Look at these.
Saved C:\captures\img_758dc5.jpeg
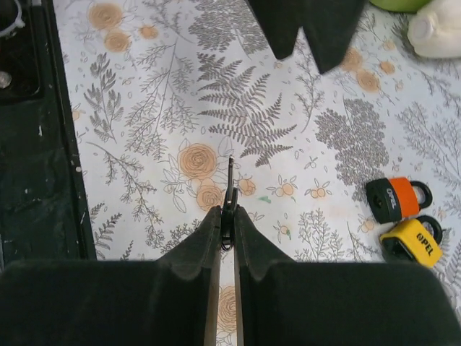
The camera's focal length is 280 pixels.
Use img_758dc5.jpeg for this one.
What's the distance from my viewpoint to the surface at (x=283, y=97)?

Approximately 33.3 cm.

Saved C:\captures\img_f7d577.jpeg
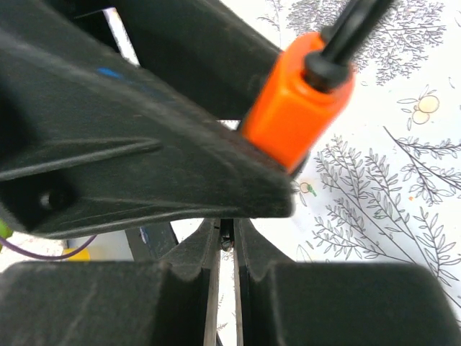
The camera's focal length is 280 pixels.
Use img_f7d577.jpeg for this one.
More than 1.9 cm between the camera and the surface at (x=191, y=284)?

Yes.

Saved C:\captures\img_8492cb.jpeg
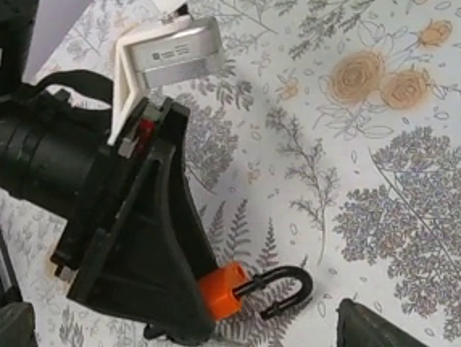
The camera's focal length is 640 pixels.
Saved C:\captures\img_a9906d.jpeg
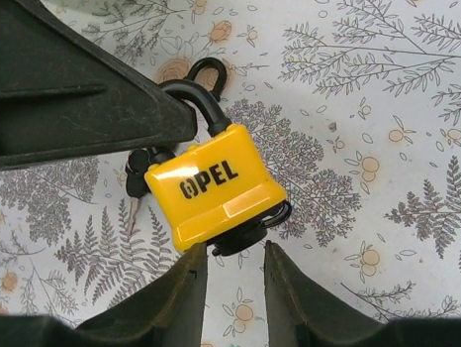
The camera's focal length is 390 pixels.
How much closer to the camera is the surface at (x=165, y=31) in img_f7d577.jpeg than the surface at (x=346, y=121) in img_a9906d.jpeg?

15.8 cm.

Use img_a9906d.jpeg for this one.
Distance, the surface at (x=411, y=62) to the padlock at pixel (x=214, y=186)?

Approximately 18.1 cm.

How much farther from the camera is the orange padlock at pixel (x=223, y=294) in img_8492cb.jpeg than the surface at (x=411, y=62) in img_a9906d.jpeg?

10.5 cm.

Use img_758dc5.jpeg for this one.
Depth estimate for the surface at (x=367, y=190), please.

Approximately 30.2 cm.

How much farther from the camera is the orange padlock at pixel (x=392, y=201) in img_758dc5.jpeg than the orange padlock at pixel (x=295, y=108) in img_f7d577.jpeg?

22.3 cm.

